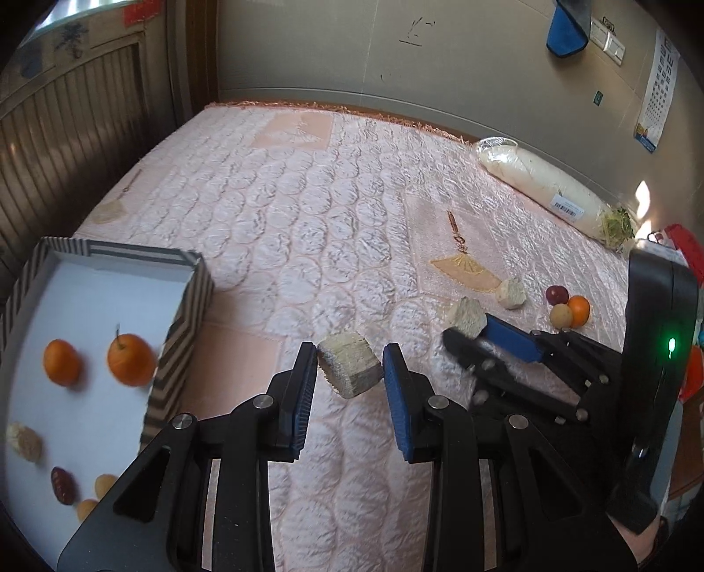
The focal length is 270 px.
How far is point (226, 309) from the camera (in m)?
0.172
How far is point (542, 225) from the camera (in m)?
0.300
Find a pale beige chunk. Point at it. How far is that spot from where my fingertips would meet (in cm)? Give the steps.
Where the fingertips would meet: at (347, 358), depth ≈ 13.1 cm
Pale beige chunk: at (350, 366), depth ≈ 11.2 cm
Forward = object depth − fingertip depth = 11.2 − 13.1 = -1.9 cm
Right of the fingertips ≈ 0.1 cm
Down from the fingertips ≈ -0.1 cm
Distance = √(forward² + right² + down²) = √((-1.9)² + 0.1² + (-0.1)²) = 1.9 cm
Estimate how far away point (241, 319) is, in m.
0.169
